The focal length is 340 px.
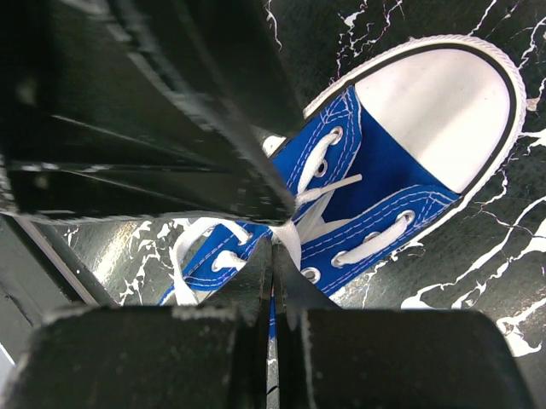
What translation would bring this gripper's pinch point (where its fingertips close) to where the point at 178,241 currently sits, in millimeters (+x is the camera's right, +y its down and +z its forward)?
(-48, -2, 22)

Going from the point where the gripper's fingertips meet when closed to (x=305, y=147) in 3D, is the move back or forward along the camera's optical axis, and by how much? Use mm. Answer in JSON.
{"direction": "forward", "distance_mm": 25}

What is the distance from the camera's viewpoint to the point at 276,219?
11.3 cm

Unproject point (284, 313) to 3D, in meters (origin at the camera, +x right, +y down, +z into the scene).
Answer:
(0.002, 0.024, 0.074)

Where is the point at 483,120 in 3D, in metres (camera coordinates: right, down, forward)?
(0.086, -0.036, 0.137)

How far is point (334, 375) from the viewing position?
3.1 cm

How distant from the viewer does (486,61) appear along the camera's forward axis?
13.4 centimetres

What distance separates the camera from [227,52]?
0.373 ft

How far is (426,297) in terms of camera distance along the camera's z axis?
19.1 centimetres

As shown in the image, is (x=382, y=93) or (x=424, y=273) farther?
(x=424, y=273)

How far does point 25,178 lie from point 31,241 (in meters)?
0.315

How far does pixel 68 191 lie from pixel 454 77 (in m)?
0.149

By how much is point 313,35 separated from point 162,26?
6.48 inches

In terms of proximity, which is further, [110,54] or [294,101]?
[294,101]

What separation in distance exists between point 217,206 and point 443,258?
0.457 ft

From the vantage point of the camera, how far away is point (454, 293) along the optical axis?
0.608 ft

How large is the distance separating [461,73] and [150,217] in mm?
135

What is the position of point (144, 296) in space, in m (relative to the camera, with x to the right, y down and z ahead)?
(-0.109, 0.073, 0.275)

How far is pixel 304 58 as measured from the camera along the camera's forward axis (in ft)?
0.660

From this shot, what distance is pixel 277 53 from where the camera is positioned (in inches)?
4.63

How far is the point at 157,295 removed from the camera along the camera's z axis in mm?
269

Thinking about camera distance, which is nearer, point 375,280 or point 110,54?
point 110,54

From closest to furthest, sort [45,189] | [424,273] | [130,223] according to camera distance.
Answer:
[45,189] → [424,273] → [130,223]

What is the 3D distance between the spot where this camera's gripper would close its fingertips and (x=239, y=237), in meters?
0.021

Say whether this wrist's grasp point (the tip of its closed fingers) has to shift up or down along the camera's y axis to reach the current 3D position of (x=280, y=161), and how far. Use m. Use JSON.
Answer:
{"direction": "up", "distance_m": 0.045}

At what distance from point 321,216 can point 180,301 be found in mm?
81

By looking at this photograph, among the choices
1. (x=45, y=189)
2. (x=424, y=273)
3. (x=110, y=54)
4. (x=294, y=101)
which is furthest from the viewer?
(x=424, y=273)
